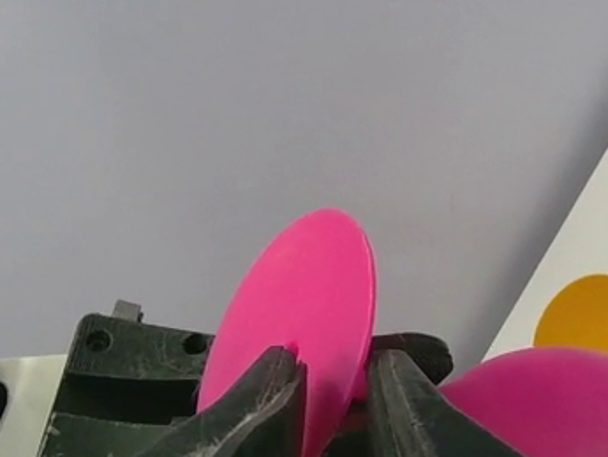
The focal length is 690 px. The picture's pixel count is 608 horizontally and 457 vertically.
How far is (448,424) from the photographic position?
92 millimetres

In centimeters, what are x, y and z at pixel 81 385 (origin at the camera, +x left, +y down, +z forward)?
(7.0, 5.0, 21.9)

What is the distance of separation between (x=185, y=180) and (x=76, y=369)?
444 mm

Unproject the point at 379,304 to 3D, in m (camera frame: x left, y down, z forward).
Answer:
(-0.086, 0.086, 0.774)

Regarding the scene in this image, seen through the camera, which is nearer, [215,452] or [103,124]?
[215,452]

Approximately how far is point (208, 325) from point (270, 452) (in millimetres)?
624

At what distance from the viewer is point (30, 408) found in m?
0.23

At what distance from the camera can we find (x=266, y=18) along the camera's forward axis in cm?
63.9

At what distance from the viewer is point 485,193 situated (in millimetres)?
751

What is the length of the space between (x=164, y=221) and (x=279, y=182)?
0.377 ft

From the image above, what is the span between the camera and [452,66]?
702mm

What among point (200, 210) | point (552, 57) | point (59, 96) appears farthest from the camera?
point (552, 57)

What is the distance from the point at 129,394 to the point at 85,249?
17.81 inches

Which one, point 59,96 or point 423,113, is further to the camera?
point 423,113

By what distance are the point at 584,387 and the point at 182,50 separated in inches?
20.20

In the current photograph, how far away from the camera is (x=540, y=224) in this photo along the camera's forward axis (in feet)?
2.57

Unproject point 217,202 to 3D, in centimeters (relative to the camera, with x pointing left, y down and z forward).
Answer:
(8.1, -2.4, 66.8)

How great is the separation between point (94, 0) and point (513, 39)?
0.41 m

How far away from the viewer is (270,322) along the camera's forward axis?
0.598 ft

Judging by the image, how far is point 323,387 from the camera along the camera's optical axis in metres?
0.14

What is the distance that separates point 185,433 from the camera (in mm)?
92

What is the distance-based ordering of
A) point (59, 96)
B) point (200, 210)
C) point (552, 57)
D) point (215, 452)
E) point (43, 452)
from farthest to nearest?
point (552, 57)
point (200, 210)
point (59, 96)
point (43, 452)
point (215, 452)

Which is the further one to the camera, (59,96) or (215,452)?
(59,96)
